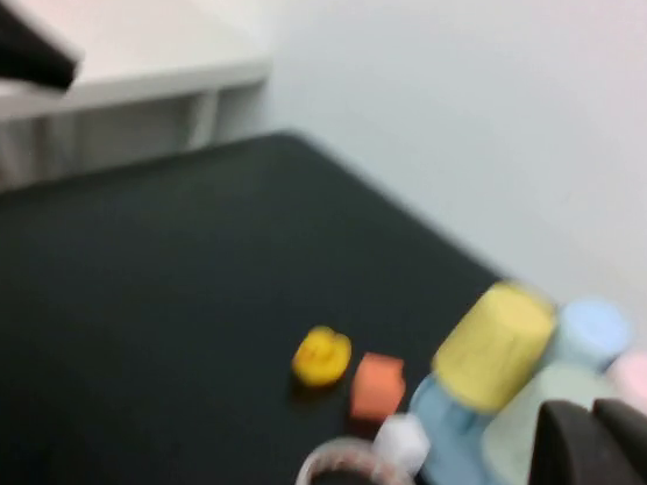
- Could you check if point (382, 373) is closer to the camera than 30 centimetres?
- no
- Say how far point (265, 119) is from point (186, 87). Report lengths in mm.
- 159 millimetres
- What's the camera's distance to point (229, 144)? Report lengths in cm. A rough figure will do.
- 84 centimetres
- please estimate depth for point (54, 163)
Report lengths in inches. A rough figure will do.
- 47 inches
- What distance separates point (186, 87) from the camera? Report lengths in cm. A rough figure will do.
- 92 centimetres
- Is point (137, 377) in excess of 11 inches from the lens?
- yes
